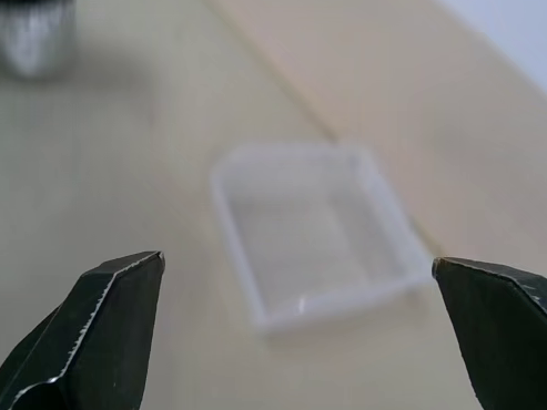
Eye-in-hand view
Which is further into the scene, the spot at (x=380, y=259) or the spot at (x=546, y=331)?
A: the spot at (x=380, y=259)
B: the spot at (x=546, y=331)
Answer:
A
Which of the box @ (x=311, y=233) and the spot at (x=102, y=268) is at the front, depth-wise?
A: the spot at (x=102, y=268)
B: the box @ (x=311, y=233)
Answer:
A
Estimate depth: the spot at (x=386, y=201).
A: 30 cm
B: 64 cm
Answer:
A
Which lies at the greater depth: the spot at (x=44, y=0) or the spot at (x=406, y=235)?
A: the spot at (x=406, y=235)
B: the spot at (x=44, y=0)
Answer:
A
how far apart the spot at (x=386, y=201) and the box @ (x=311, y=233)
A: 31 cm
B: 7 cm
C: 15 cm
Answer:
B
